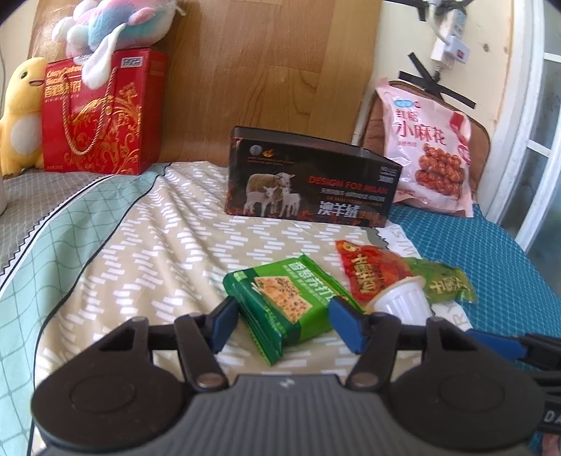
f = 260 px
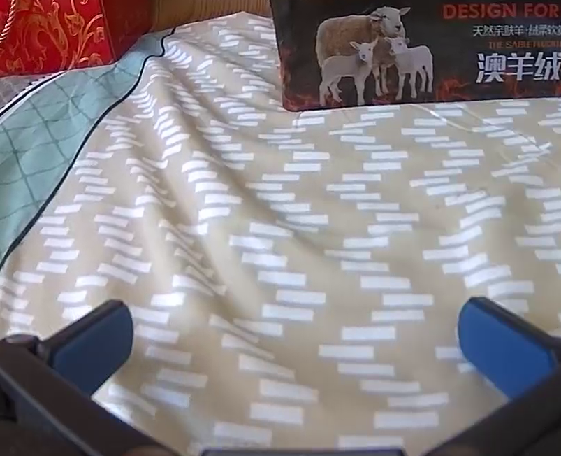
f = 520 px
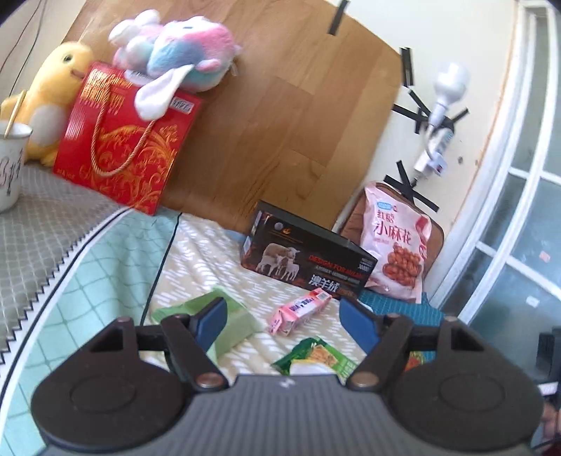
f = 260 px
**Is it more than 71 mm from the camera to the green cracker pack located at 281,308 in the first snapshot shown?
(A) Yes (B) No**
A

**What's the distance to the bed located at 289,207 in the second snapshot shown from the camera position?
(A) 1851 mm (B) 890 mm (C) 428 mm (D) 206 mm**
D

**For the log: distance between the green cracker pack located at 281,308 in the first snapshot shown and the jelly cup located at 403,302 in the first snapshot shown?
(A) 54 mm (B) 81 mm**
B

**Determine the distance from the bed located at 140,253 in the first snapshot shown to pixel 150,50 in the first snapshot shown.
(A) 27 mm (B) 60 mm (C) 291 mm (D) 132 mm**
C

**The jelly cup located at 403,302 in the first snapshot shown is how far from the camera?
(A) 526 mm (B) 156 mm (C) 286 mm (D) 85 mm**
B

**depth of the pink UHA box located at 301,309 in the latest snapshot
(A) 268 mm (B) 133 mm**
A

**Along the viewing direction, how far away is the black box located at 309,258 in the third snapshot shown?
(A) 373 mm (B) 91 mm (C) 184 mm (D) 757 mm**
A

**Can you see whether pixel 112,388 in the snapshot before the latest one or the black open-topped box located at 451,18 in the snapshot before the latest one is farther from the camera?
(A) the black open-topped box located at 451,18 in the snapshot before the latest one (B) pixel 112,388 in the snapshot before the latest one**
A

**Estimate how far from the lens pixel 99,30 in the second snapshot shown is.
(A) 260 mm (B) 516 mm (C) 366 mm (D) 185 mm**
C

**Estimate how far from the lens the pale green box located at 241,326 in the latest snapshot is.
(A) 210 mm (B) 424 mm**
A

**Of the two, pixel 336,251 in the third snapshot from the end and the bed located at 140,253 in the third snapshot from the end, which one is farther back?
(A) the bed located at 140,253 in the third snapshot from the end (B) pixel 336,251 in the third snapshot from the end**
B

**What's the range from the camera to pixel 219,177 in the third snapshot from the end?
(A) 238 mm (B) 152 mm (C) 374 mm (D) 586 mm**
C

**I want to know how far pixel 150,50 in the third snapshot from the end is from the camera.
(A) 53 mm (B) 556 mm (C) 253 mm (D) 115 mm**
C

